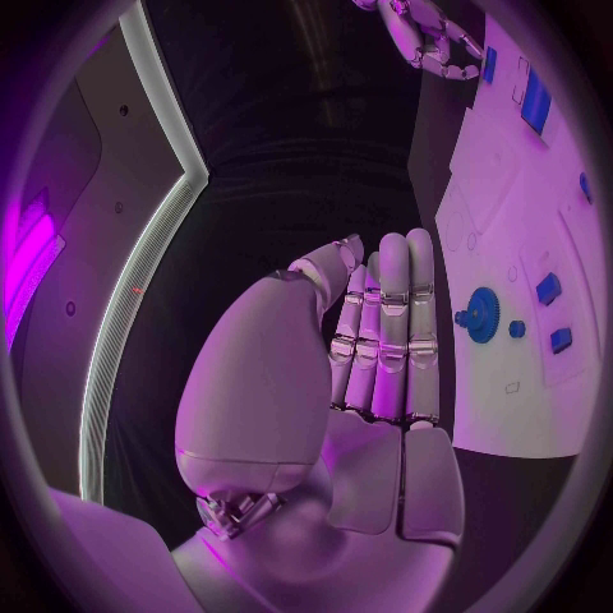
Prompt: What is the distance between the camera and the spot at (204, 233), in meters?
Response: Roughly 1.052 m.

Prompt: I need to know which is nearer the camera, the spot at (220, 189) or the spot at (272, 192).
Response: The spot at (272, 192) is in front.

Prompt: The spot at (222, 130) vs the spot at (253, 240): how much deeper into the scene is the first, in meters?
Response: 0.149 m behind.

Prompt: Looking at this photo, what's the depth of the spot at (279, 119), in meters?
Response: It's about 0.952 m away.

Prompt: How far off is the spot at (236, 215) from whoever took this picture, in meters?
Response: Roughly 1.038 m from the viewpoint.

